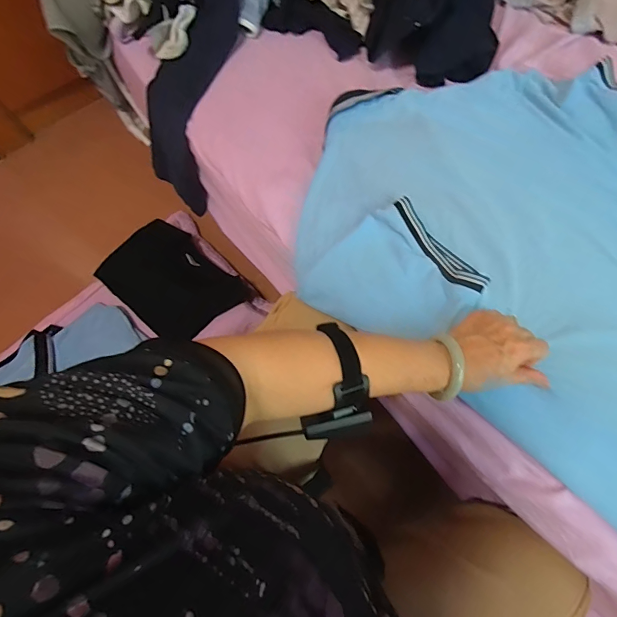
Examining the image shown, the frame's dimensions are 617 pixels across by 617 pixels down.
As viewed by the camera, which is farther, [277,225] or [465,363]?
[277,225]

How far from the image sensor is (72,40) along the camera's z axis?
2.067ft

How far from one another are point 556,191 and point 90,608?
59.5cm

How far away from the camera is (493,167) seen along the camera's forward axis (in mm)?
522

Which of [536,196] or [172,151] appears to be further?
[172,151]

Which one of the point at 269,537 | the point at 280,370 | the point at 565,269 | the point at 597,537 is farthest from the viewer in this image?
the point at 565,269

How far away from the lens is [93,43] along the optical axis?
0.66 m

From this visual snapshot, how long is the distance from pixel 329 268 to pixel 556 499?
34.5 centimetres

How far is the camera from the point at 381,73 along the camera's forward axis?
23.91 inches

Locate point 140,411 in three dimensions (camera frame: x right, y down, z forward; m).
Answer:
(-0.092, 0.057, 0.224)

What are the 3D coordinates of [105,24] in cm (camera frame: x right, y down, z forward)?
(-30.1, -42.3, 62.8)

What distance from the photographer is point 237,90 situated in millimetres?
585

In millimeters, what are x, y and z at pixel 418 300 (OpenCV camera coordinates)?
(130, -9, 466)

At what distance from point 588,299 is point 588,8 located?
460 millimetres

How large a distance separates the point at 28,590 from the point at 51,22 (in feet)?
2.31

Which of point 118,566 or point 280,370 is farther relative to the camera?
point 280,370

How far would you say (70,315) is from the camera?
2.978 feet

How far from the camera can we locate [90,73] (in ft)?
2.30

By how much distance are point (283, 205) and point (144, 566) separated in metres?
0.44

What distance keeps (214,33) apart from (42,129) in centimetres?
86.5

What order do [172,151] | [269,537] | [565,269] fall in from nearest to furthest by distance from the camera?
[269,537], [565,269], [172,151]

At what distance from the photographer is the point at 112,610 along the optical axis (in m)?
0.15

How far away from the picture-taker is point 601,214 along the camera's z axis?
49.0 centimetres
